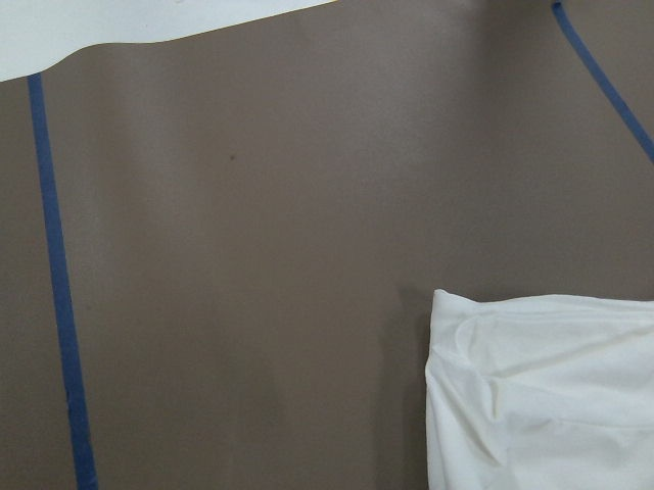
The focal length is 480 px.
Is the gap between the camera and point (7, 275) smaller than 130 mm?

No

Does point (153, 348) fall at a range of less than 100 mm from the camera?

No

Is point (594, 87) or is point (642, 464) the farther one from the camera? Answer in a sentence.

Point (594, 87) sits farther back.

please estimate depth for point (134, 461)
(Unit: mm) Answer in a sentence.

That's 250 mm.

